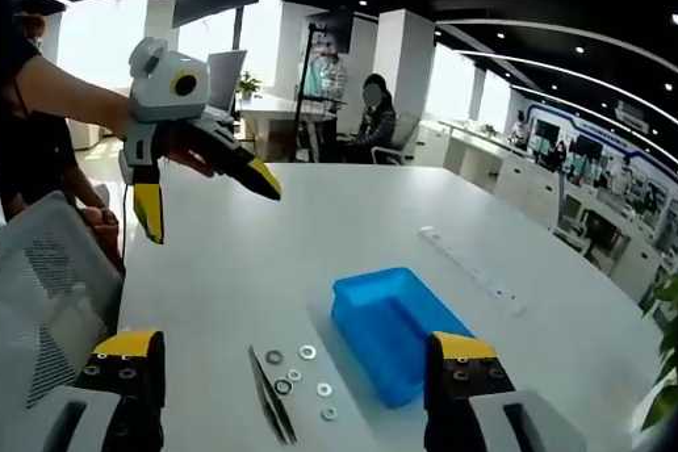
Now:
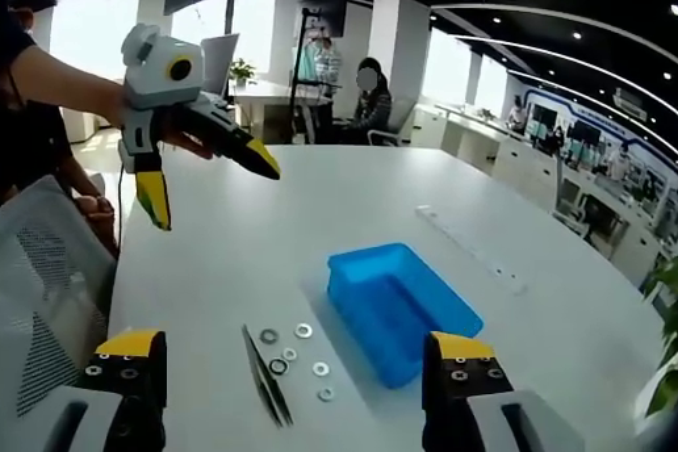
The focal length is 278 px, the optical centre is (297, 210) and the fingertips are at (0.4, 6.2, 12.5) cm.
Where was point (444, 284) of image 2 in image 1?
[445, 308]
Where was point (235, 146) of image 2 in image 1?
[237, 165]
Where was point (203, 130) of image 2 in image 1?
[206, 148]
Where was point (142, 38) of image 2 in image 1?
[149, 52]
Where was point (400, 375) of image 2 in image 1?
[400, 395]
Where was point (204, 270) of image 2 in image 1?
[208, 287]
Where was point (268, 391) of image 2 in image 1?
[273, 410]
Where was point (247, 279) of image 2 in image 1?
[252, 299]
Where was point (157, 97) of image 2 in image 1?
[161, 111]
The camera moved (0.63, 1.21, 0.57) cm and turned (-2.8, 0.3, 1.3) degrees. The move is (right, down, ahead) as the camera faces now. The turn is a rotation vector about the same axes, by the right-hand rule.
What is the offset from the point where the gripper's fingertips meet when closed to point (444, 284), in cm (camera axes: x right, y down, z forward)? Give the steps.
In image 1: (445, 308)
Lens distortion: too large to triangulate
Depth: about 28.9 cm
Right of the camera: about 17.5 cm
Down from the camera: about 8.7 cm
Offset = (right, down, depth) - fingertips = (17.5, 8.7, 28.9) - (0.4, 6.2, 12.5) = (17.1, 2.5, 16.4) cm
Between the fingers? no
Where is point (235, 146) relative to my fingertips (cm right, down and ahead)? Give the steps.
In image 1: (237, 165)
Lens distortion: too large to triangulate
Depth: about 26.8 cm
Right of the camera: about -6.2 cm
Down from the camera: about -6.4 cm
Offset = (right, down, depth) - fingertips = (-6.2, -6.4, 26.8) - (0.4, 6.2, 12.5) = (-6.6, -12.6, 14.3) cm
Between the fingers? no
